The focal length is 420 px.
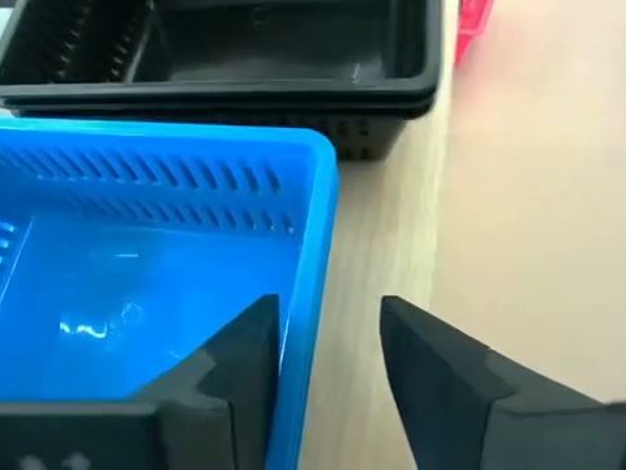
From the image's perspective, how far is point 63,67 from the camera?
19.1 cm

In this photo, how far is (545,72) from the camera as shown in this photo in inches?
14.17

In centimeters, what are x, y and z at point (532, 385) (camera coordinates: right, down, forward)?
(3.2, 2.2, 6.3)

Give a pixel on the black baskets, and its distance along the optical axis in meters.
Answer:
(224, 52), 0.227 meters

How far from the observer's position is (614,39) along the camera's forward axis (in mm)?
362

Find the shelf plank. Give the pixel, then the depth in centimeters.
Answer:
[380, 261], 17.4 centimeters

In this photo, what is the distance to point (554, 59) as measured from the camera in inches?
14.28

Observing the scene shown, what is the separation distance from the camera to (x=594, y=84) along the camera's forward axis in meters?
0.35

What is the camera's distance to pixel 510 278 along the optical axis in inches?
12.01

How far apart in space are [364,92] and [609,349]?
0.26 m

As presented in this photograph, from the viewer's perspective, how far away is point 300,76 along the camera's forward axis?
0.702 ft

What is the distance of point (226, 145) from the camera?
12.1cm

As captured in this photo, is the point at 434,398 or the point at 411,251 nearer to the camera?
the point at 434,398

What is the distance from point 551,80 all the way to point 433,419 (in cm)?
36.7

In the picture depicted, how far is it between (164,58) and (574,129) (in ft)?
1.00

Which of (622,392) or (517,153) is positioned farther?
(517,153)

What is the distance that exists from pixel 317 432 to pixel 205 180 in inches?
3.91

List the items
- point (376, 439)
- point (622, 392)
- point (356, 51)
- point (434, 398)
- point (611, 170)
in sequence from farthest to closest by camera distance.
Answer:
point (611, 170) > point (622, 392) > point (356, 51) > point (376, 439) > point (434, 398)

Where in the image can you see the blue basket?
(95, 300)

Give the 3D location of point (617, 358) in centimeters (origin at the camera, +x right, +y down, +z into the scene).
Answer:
(19.7, 8.0, 27.9)
